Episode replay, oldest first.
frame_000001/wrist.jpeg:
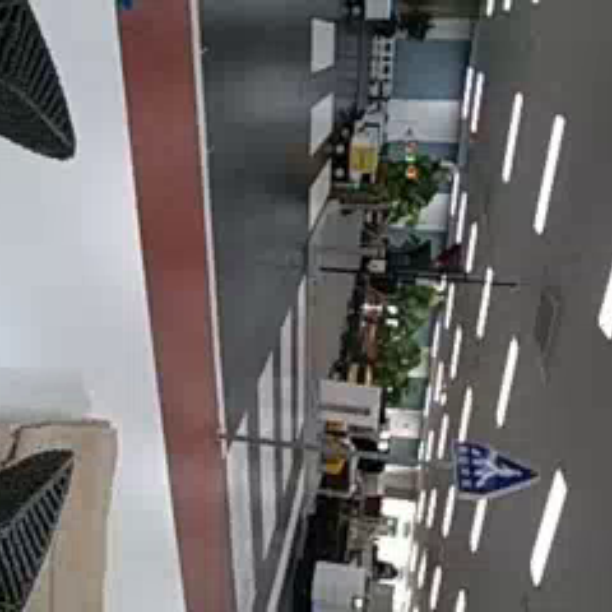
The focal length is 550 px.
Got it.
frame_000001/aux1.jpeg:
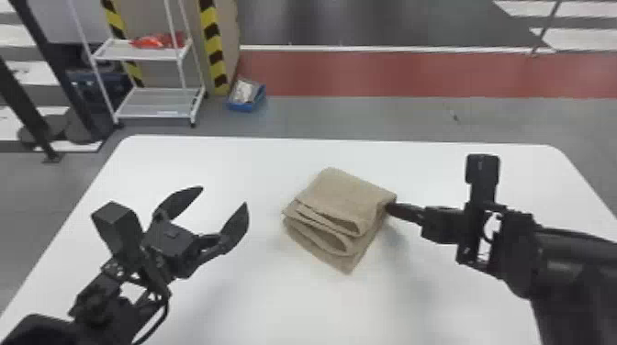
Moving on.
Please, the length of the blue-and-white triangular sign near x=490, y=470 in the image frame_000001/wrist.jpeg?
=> around 44 centimetres
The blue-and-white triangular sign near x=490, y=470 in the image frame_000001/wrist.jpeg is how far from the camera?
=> I'd say 327 centimetres.
